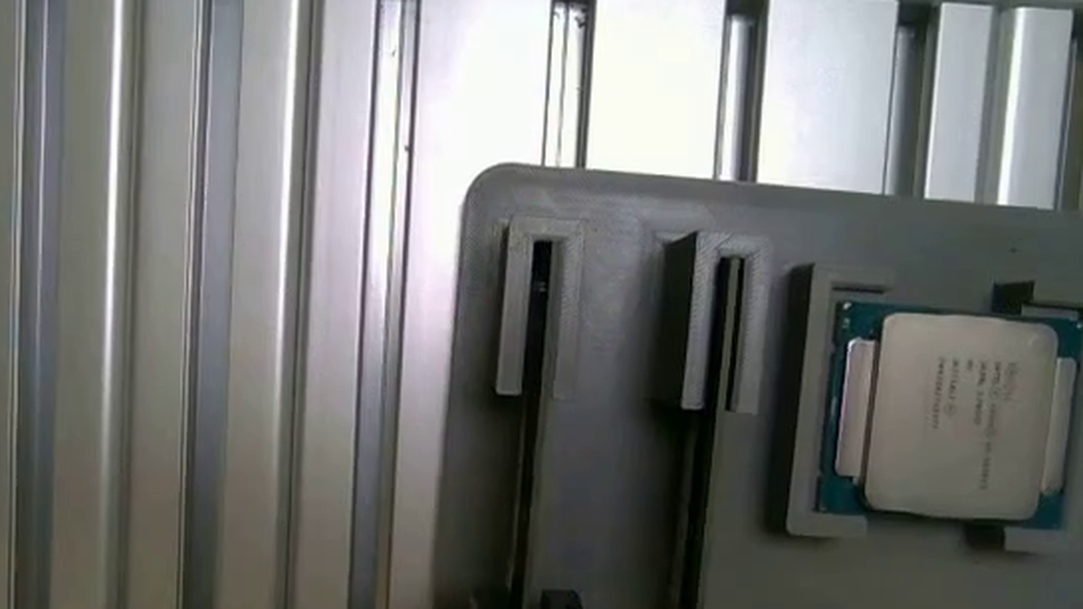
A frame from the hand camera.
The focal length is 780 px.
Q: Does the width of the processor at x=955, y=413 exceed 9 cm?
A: no
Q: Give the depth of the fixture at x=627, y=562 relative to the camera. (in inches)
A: 6.9 in
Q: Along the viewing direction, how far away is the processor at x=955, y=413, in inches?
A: 6.4 in
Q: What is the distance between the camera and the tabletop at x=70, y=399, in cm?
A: 18.2 cm
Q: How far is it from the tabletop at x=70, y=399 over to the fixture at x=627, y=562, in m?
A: 0.134 m
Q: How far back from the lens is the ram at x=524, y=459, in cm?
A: 17.2 cm
